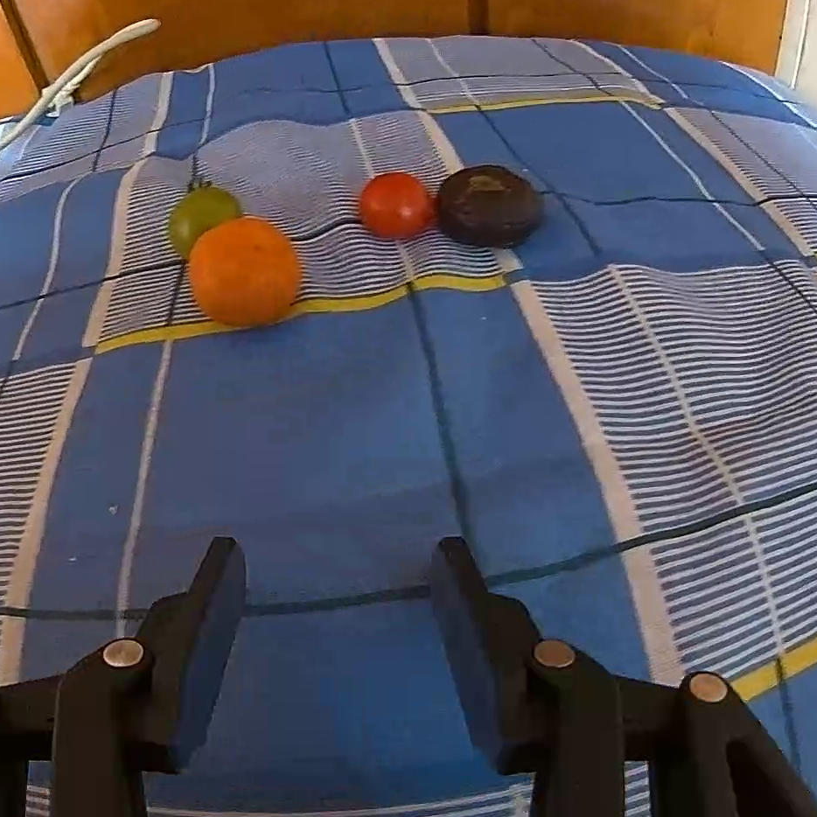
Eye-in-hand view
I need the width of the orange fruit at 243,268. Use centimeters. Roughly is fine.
4 centimeters.
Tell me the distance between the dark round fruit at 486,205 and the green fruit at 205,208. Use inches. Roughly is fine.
4 inches.
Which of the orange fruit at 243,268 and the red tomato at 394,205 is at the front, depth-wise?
The orange fruit.
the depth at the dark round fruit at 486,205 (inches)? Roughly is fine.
7 inches.
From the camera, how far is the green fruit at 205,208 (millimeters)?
202 millimeters.
